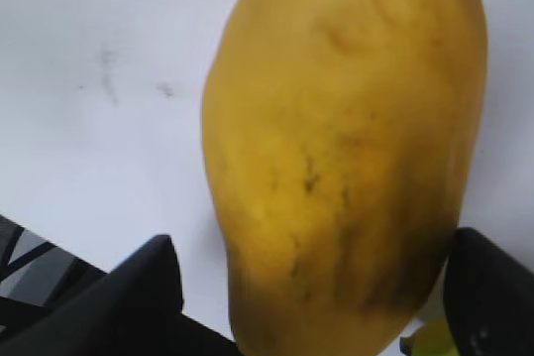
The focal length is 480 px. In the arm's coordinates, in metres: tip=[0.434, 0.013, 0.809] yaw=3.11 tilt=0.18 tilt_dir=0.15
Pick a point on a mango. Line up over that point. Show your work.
Mango: at (347, 149)
Spot straight below the gripper: (314, 272)
Offset right in the picture: about 0.008 m
Offset up in the picture: about 0.040 m
Picture right, in the arm's axes = (cos(yaw), sin(yaw)) = (cos(3.11), sin(3.11)) = (-1.000, 0.032)
Picture up, in the arm's axes = (-sin(yaw), cos(yaw)) = (-0.032, -1.000)
Move = offset right * picture right + offset up * picture up = 0.008 * (-1.000, 0.032) + 0.040 * (-0.032, -1.000) = (-0.009, -0.040) m
New position = tip + move = (0.434, 0.013) + (-0.009, -0.040) = (0.425, -0.027) m
Distance to move = sqrt((-0.009)^2 + (-0.040)^2) = 0.041 m
Lined up before the move (within 0.02 m)? 0.041 >= 0.02, so no
